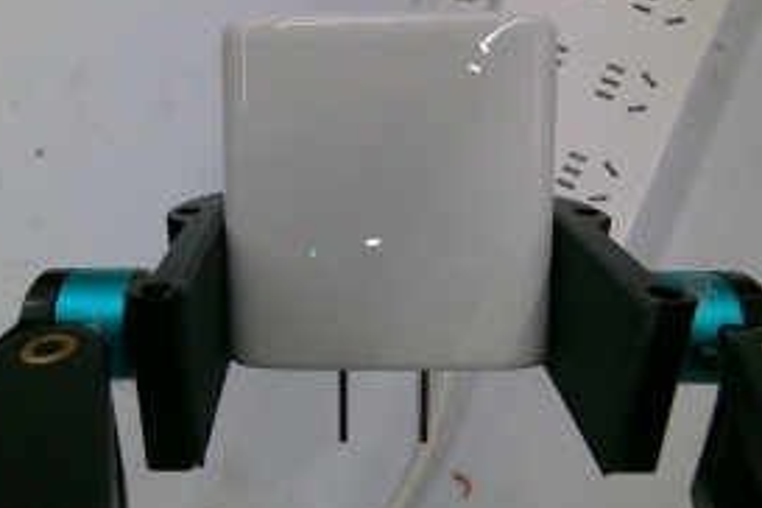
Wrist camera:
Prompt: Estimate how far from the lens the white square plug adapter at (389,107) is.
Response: 9.0 cm

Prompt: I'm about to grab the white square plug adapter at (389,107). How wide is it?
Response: 5.0 cm

